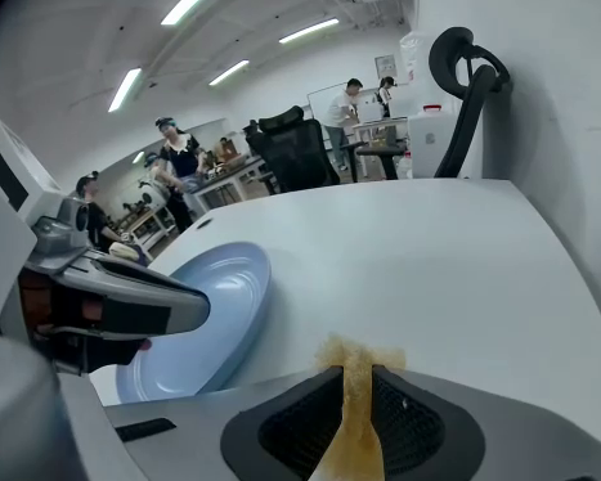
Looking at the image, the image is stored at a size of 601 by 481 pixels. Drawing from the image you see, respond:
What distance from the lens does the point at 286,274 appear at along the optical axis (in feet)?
0.846

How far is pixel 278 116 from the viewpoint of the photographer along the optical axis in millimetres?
1498

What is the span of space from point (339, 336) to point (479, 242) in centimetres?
20.1

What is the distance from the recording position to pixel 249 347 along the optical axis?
0.182m

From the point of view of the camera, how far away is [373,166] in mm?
3082

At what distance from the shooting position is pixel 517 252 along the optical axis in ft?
0.441

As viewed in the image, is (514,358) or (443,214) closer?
(514,358)

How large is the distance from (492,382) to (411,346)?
0.069 m

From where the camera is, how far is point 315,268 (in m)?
0.245

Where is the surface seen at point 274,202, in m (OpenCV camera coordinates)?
(-0.069, -0.101, 0.535)

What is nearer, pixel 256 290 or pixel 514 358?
pixel 514 358

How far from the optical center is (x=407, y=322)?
0.138 metres

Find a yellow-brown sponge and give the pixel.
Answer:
(353, 416)

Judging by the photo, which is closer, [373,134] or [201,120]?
[373,134]

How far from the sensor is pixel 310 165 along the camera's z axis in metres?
1.512

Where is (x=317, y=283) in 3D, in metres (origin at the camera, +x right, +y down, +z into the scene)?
(0.018, 0.049, 0.221)

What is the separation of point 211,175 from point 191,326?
2.571 metres

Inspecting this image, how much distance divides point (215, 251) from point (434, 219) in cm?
34.6
